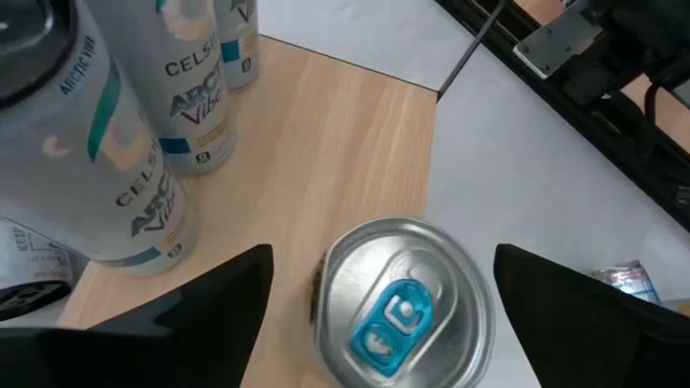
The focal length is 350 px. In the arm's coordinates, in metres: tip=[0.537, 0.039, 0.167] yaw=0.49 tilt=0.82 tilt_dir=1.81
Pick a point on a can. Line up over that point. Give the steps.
Can: at (403, 328)
Spot straight below the gripper: (380, 258)
Error right in the picture ~ 0.002 m
Error up in the picture ~ -0.022 m
Picture right, in the arm's axes = (cos(yaw), sin(yaw)) = (cos(0.49), sin(0.49)) = (0.882, 0.471)
Picture up, in the arm's axes = (-sin(yaw), cos(yaw)) = (-0.471, 0.882)
Move = error right * picture right + error up * picture up = 0.002 * (0.882, 0.471) + (-0.022) * (-0.471, 0.882) = (0.012, -0.018) m
Target = tip + move = (0.537, 0.039) + (0.012, -0.018) = (0.549, 0.021) m
Distance to move = sqrt(0.012**2 + (-0.018)**2) = 0.022 m
Already lined up (within 0.02 m)? 0.022 >= 0.02, so no
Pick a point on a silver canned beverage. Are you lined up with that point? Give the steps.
Silver canned beverage: at (159, 31)
Spot straight below the gripper: (380, 258)
Error right in the picture ~ -0.082 m
Error up in the picture ~ 0.080 m
Picture right, in the arm's axes = (cos(yaw), sin(yaw)) = (cos(0.49), sin(0.49)) = (0.882, 0.471)
Picture up, in the arm's axes = (-sin(yaw), cos(yaw)) = (-0.471, 0.882)
Move = error right * picture right + error up * picture up = -0.082 * (0.882, 0.471) + 0.080 * (-0.471, 0.882) = (-0.110, 0.032) m
Target = tip + move = (0.537, 0.039) + (-0.110, 0.032) = (0.427, 0.071) m
Distance to move = sqrt((-0.110)**2 + 0.032**2) = 0.115 m
Lined up (within 0.02 m)? 0.115 >= 0.02, so no
